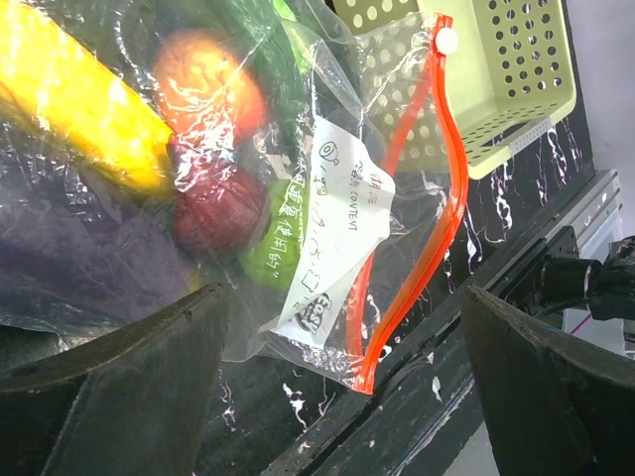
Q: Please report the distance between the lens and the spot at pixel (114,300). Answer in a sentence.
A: The distance from the camera to the spot at pixel (114,300) is 184 mm.
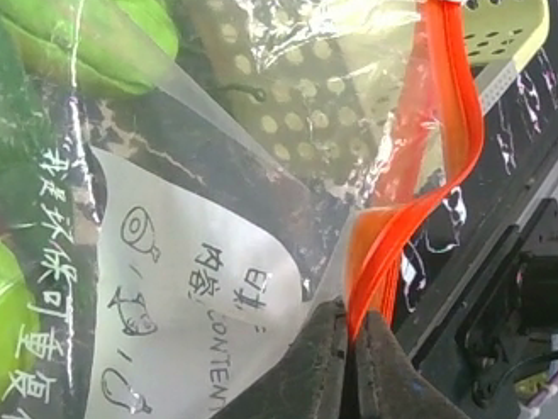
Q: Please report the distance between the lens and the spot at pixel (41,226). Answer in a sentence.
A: The distance from the camera to the spot at pixel (41,226) is 188 mm.
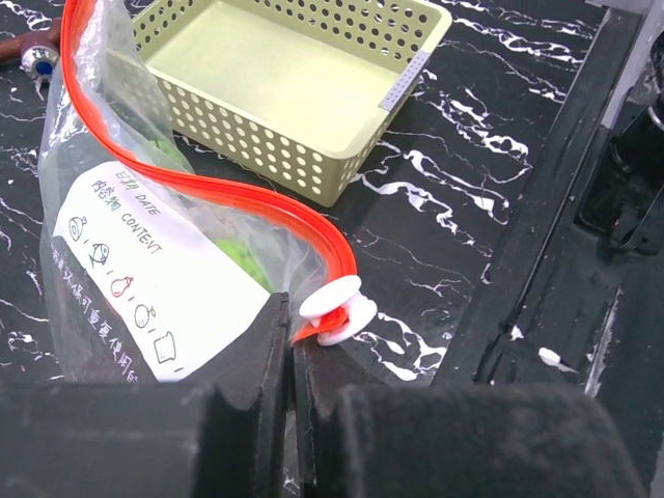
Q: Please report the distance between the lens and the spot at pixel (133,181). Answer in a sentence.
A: The distance from the camera to the spot at pixel (133,181) is 157 mm.
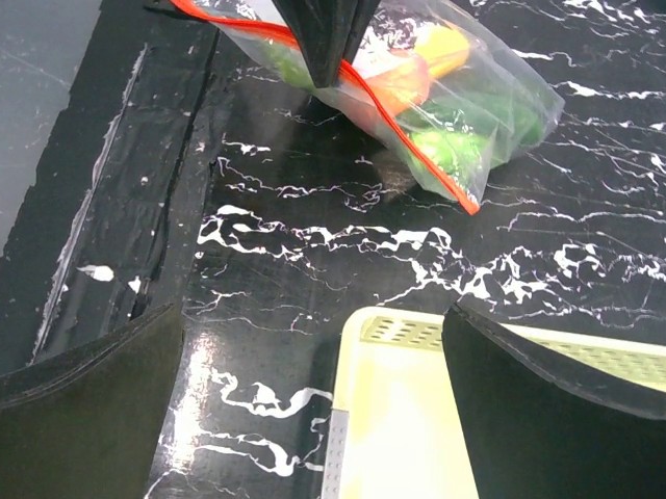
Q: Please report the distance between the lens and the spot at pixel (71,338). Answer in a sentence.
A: The distance from the camera to the spot at pixel (71,338) is 345 mm.
